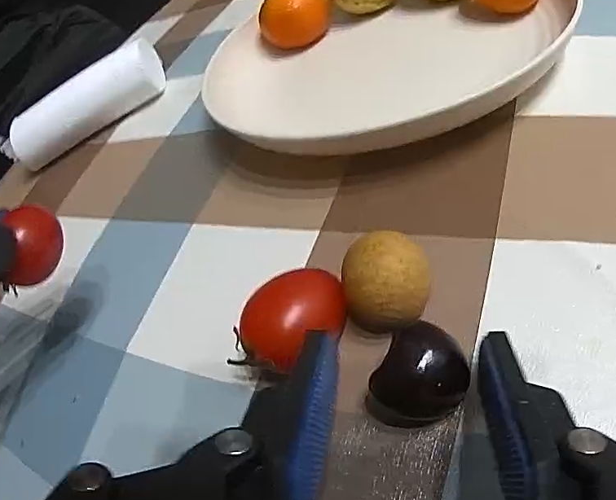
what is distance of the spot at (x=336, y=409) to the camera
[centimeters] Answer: 14.8 centimeters
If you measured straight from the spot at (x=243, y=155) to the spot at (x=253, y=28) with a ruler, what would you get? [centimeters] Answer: 10.3 centimeters
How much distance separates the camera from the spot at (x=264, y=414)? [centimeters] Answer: 9.5 centimeters
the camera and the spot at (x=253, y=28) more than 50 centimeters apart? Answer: no
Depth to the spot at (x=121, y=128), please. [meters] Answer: 0.340 meters
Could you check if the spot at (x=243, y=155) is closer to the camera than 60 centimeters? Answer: yes
